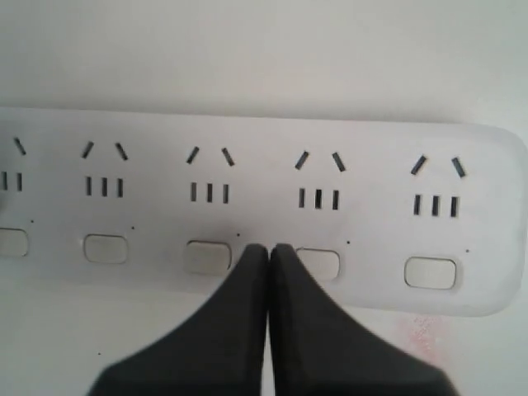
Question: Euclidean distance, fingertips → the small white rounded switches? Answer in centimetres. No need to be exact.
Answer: 5 centimeters

